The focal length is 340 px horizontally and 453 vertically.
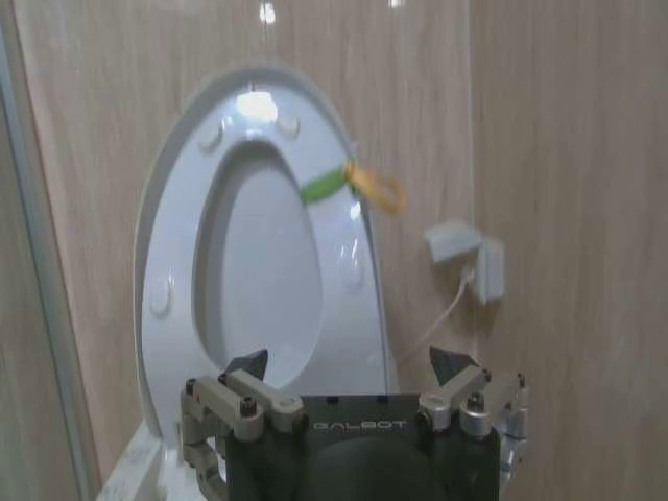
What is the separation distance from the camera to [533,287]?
0.630m

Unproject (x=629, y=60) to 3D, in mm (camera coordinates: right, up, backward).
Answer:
(357, 177, -407)

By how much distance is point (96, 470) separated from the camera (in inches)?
36.52

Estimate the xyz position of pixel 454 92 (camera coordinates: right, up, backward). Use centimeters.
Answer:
(29.5, 30.2, -83.4)

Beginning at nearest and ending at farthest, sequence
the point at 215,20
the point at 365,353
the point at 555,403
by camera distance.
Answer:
the point at 365,353
the point at 555,403
the point at 215,20

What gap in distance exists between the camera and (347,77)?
82.4 centimetres

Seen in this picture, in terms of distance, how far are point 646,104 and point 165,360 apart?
2.239 feet

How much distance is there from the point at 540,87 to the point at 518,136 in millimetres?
87

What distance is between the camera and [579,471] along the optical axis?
53.5cm

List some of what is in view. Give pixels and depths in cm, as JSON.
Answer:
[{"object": "lid", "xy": [261, 261], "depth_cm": 58.8}]

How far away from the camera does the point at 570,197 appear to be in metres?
0.517

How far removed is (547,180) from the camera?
56.7cm

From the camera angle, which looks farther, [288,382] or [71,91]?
[71,91]

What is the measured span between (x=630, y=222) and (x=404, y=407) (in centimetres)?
44.6

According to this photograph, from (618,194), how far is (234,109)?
1.850 ft

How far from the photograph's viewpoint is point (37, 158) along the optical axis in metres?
0.834

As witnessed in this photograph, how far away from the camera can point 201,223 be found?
0.542 m

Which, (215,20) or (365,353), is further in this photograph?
(215,20)
